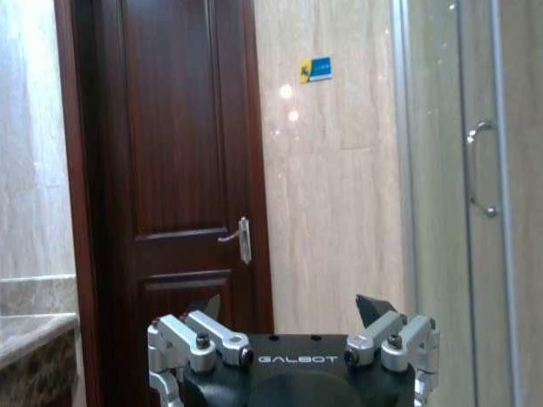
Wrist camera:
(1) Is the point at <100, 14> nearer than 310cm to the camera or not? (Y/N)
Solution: Y.
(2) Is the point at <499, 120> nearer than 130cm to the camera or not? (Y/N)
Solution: Y.
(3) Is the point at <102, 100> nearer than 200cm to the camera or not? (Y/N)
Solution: Y.
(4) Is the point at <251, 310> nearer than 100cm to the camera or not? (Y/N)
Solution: N.
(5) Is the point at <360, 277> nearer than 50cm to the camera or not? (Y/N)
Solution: N.
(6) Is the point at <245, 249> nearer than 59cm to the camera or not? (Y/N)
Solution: N.
